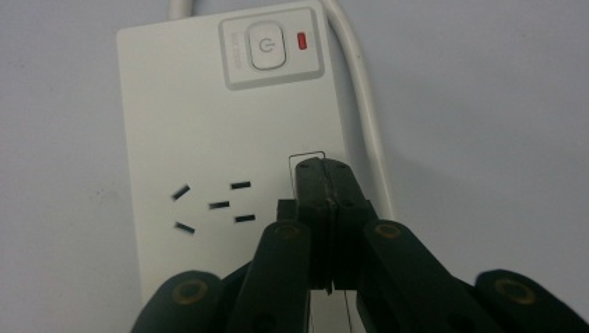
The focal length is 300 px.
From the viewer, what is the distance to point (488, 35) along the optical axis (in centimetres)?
13.8

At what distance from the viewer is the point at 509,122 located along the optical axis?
0.441 ft

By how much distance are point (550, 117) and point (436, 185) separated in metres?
0.059

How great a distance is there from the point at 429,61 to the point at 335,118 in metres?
0.061

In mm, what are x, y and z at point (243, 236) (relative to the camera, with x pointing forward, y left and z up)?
(112, 19, -26)

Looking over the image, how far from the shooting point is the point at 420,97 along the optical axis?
13.7 cm

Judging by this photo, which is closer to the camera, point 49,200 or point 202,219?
point 202,219

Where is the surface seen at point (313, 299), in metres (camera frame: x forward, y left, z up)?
(0.099, -0.006, -0.044)

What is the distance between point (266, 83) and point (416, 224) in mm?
88

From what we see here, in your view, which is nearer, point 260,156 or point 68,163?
point 260,156

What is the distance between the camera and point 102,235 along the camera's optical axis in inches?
5.50

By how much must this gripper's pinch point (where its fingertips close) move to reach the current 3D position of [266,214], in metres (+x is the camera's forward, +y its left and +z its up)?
(0.000, 0.019, -0.011)

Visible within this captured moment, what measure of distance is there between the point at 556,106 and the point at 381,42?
3.26 inches

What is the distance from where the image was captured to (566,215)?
13.1 cm

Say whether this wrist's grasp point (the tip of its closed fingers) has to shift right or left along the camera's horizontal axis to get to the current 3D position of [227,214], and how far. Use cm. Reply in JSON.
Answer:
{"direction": "left", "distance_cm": 3.4}

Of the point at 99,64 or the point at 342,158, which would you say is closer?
the point at 342,158

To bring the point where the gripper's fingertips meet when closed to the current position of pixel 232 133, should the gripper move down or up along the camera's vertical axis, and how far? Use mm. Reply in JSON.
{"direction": "up", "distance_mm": 19}

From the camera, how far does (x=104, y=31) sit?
147mm

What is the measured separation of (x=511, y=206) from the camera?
0.132 metres

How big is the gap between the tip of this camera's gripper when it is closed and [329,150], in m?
0.013

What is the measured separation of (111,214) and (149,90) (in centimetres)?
6.3

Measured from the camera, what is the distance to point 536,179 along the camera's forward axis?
13.2 cm

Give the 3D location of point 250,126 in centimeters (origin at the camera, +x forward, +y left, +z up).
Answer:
(11.5, 1.6, 1.5)

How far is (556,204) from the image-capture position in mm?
131

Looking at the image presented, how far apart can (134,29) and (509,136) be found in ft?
0.546
